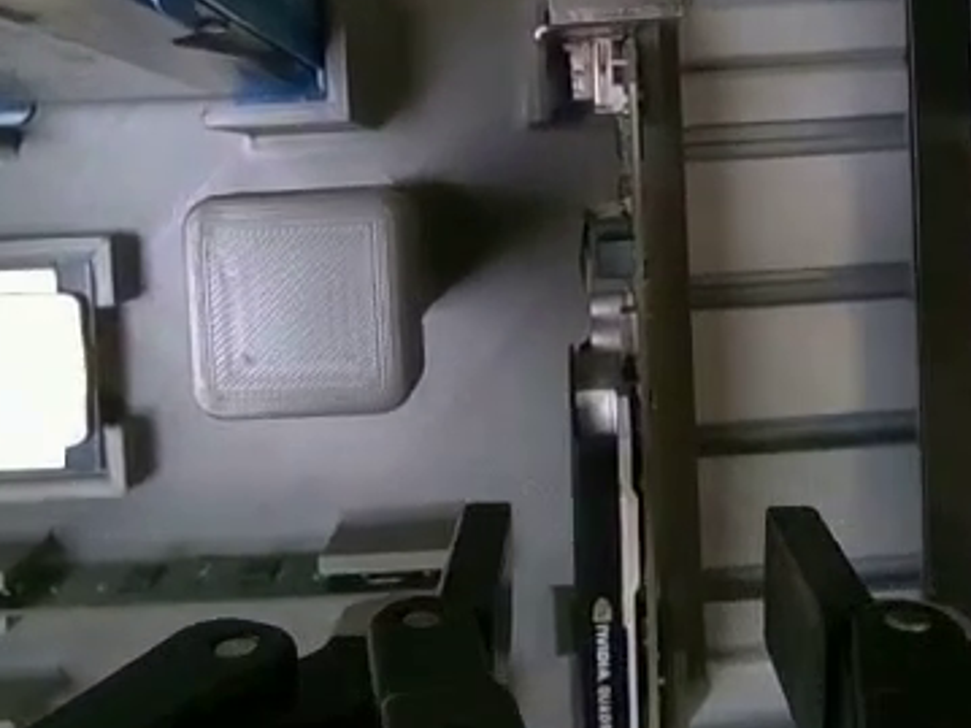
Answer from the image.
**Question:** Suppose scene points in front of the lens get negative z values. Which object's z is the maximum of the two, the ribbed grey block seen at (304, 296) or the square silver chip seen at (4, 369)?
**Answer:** the ribbed grey block

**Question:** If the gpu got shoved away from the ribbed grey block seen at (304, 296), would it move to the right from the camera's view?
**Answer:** yes

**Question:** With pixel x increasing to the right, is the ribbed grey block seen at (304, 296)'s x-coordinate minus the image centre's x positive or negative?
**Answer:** negative

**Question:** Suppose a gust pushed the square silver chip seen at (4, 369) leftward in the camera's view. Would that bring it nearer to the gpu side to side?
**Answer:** no

